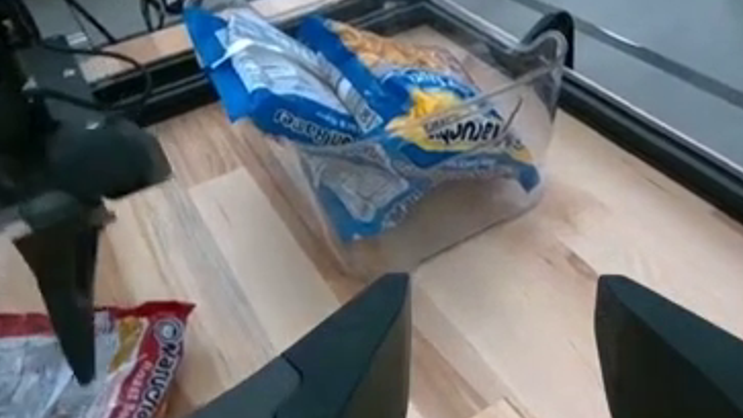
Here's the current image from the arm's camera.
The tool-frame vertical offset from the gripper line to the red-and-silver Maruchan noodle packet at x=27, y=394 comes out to 0.15 meters down.
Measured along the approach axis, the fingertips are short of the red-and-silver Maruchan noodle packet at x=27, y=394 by 0.17 meters.
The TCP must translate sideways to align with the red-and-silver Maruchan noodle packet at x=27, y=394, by 0.21 meters left.
